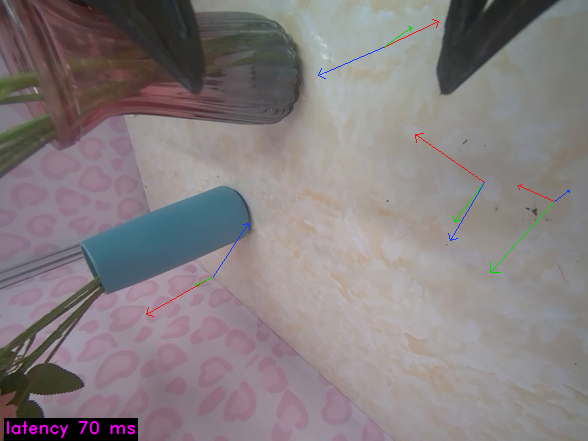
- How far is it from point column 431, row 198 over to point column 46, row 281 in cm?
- 93.7 centimeters
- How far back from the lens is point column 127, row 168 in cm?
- 83.0 centimeters
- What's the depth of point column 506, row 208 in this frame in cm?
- 18.6 centimeters
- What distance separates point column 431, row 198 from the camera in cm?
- 22.7 centimeters
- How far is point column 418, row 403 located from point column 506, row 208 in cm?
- 29.4 centimeters
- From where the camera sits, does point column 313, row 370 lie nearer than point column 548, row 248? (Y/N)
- N
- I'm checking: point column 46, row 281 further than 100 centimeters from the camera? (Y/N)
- N
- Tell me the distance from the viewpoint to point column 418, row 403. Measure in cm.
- 33.3 centimeters
